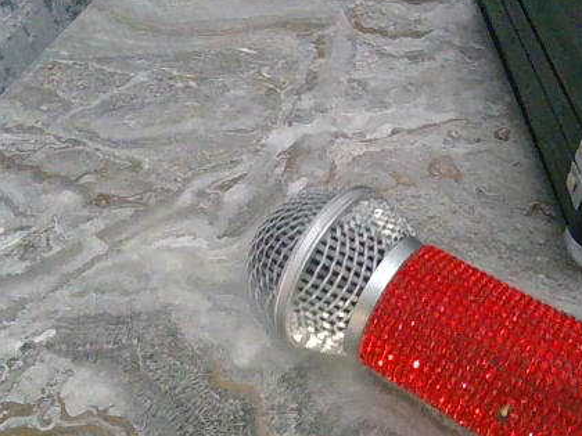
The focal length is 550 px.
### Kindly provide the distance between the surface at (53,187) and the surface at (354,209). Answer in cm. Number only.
15.7

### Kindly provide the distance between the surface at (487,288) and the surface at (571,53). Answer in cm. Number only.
9.1

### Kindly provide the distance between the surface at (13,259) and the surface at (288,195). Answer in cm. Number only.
11.2

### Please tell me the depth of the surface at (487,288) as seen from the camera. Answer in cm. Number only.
13.4

